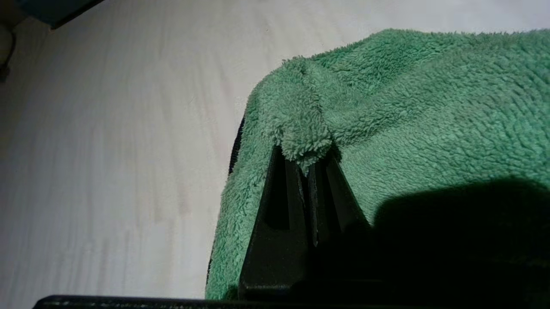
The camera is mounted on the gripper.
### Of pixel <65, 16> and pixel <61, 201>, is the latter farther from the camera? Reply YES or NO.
NO.

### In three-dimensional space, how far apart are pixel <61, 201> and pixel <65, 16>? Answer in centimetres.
20.7

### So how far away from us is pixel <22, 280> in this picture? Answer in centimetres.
19.2

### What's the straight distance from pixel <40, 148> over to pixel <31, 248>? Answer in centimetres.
8.1

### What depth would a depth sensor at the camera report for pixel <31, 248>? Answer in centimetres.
19.7

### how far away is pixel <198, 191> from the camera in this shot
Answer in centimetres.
14.9

